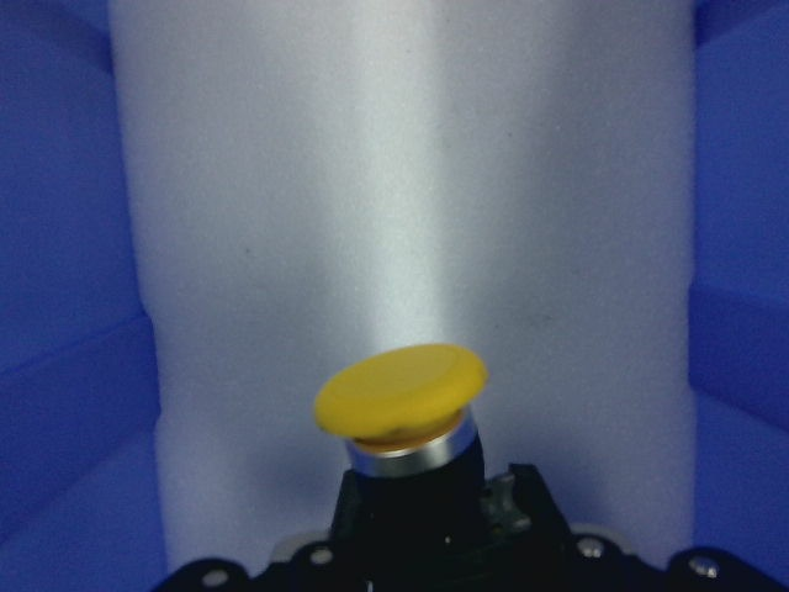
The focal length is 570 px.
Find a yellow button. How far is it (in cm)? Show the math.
Pixel: (398, 395)
Endpoints: (316, 409), (485, 380)
Size in the image = sqrt((485 - 316)**2 + (409 - 380)**2) = 171 px
Actual size ~ 4.3 cm
Depth = focal length * actual size / size in the image = 570 * 4.3 / 171 = 14.3 cm
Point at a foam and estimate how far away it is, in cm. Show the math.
Pixel: (365, 178)
Endpoints: (141, 285), (686, 283)
Size in the image = sqrt((686 - 141)**2 + (285 - 283)**2) = 545 px
Actual size ~ 17.1 cm
Depth = focal length * actual size / size in the image = 570 * 17.1 / 545 = 17.9 cm
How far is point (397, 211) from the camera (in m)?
0.18
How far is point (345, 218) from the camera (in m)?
0.18
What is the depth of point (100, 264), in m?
0.16
